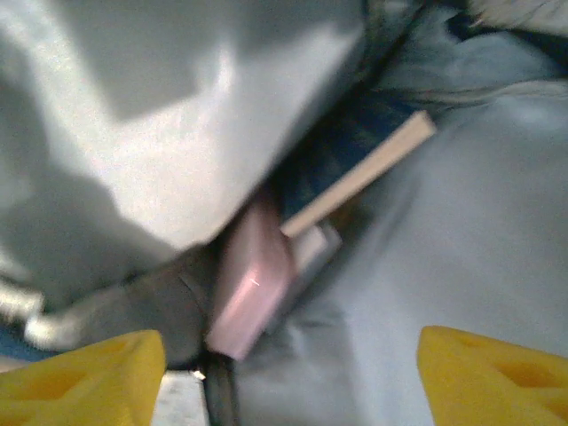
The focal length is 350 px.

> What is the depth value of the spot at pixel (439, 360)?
8.2cm
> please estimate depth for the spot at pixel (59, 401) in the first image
5.9cm
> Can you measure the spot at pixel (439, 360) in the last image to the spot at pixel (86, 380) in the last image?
7.7cm
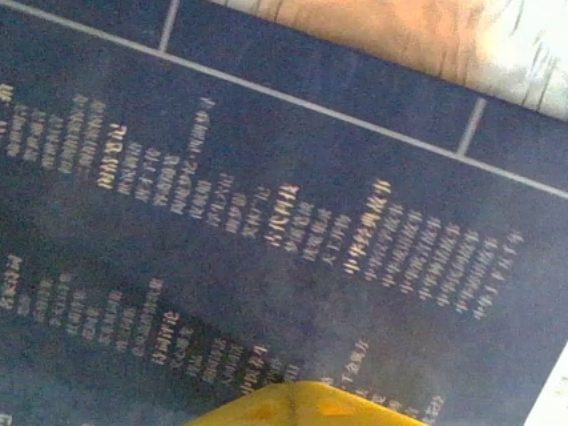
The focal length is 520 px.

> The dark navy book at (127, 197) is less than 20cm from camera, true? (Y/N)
Y
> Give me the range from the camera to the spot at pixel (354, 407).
8.0cm
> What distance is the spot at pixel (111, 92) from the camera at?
8.4cm
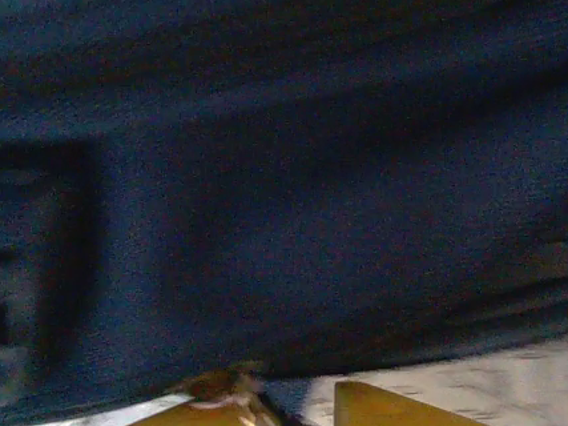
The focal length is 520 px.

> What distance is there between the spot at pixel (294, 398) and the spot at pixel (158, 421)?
5.3cm
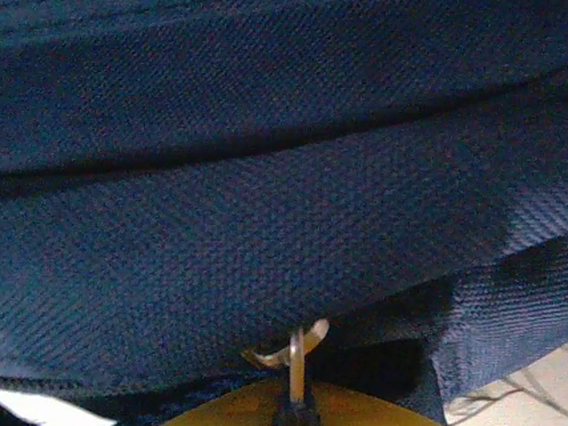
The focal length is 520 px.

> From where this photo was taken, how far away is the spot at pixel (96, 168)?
9.6cm
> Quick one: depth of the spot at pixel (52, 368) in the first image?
7.1cm
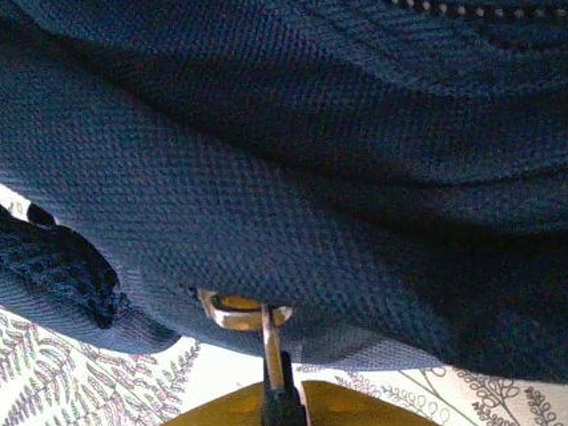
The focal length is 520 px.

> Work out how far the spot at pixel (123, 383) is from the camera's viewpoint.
17.8cm
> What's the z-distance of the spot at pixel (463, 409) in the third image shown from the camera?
12.6cm
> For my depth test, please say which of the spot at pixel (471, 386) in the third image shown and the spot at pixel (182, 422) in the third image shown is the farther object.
The spot at pixel (471, 386) in the third image shown
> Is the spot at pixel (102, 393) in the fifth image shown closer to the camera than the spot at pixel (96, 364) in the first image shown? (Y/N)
N
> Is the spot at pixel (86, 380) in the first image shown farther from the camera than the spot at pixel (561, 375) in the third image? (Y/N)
N
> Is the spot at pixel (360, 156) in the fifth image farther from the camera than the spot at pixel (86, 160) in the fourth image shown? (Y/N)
N
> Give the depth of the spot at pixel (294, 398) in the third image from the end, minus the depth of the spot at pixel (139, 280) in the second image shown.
3.3cm
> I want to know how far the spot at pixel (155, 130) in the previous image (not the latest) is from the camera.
9.3cm
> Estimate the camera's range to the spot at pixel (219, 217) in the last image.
6.0cm
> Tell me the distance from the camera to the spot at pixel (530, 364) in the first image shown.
7.1cm
